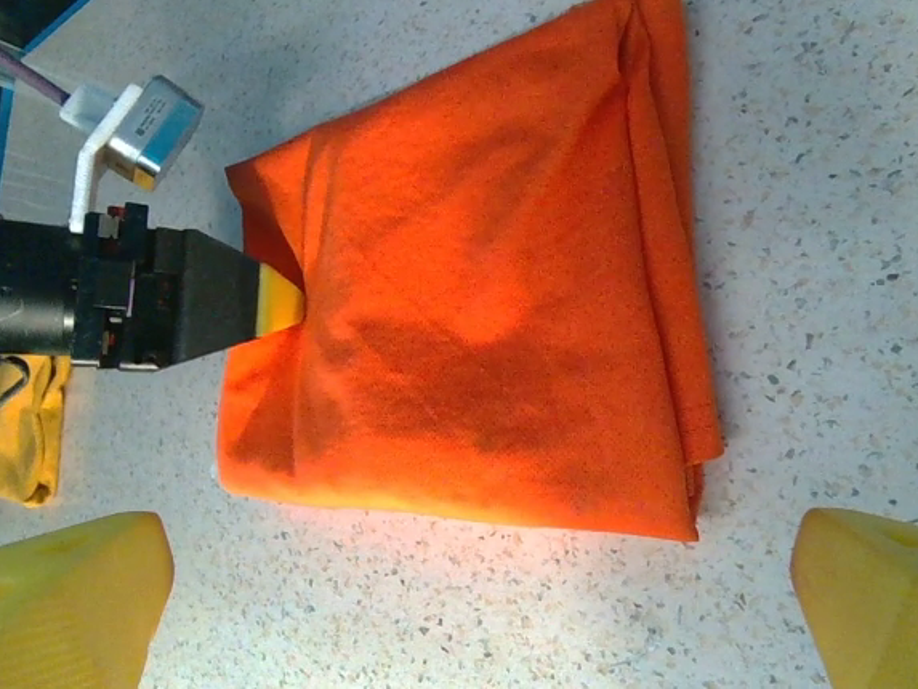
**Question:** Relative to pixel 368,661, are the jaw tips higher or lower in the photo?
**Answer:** higher

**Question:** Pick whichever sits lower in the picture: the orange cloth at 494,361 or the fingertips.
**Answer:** the fingertips

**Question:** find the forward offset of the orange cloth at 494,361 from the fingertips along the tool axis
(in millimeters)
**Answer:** 130 mm

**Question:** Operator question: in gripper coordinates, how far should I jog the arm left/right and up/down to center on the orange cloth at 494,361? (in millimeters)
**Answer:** right 7 mm, down 46 mm

